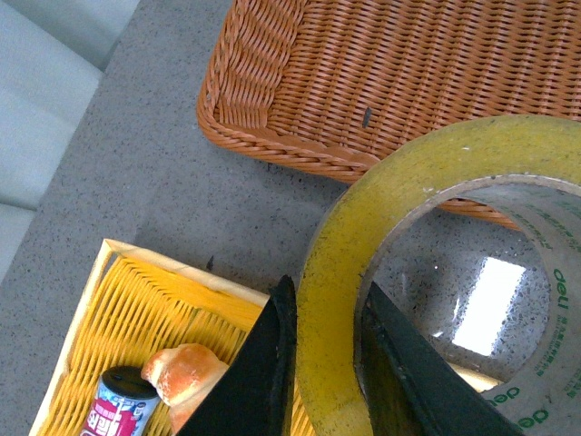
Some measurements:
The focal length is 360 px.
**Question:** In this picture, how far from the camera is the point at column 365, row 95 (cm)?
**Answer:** 29.2 cm

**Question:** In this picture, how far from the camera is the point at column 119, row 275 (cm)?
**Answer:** 27.6 cm

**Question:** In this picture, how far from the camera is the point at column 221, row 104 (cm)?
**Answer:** 27.7 cm

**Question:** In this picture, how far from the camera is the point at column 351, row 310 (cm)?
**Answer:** 9.0 cm

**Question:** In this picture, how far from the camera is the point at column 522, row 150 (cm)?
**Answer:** 8.7 cm

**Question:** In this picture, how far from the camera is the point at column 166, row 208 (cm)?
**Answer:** 33.8 cm

